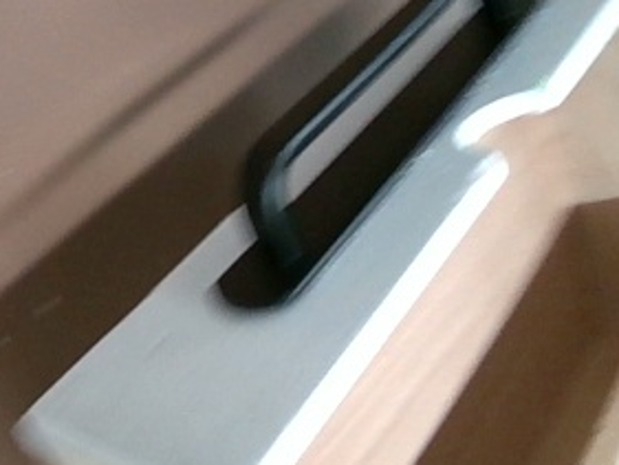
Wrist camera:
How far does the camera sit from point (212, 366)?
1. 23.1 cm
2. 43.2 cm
1.
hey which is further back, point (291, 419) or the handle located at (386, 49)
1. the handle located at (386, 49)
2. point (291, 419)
1.
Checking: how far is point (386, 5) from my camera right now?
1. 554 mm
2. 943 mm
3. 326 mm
1.
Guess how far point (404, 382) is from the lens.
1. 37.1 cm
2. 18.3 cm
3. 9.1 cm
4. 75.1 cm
1.
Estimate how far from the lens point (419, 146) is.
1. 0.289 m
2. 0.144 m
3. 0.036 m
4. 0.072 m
1.
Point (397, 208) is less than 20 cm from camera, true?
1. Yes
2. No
2.
